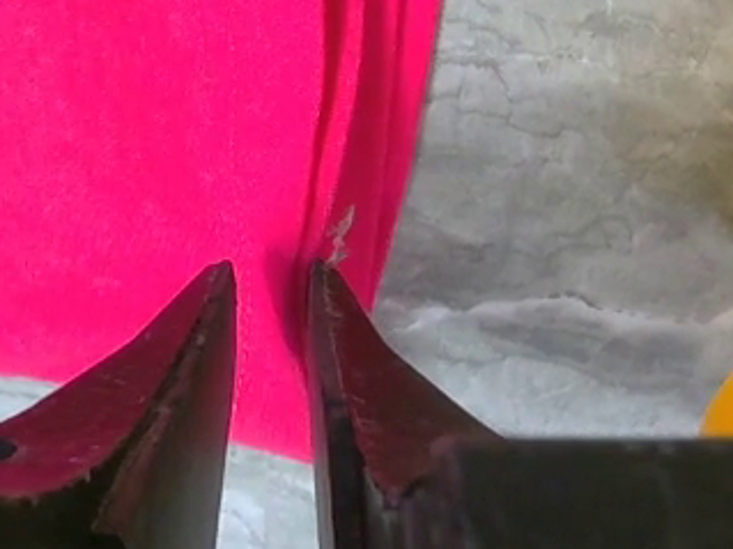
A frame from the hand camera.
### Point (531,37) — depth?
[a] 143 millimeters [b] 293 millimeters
a

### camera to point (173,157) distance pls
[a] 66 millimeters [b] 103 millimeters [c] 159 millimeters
c

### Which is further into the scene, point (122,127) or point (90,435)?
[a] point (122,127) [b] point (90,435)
a

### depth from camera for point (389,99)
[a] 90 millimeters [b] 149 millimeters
b

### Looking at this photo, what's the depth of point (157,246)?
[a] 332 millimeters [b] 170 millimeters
b

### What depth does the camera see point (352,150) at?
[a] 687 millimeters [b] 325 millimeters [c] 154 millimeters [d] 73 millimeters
c

